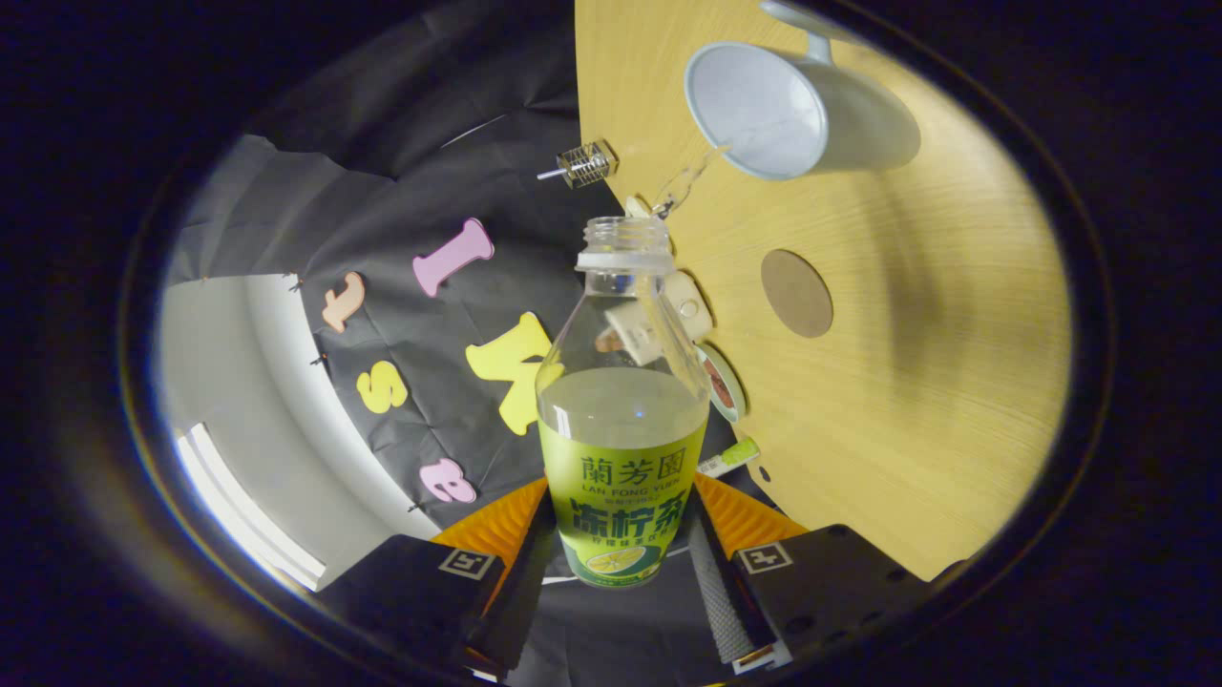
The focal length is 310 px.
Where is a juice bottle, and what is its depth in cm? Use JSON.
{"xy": [621, 389], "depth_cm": 8.4}
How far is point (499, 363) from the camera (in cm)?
86.3
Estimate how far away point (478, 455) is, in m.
0.932
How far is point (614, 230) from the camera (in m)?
0.087
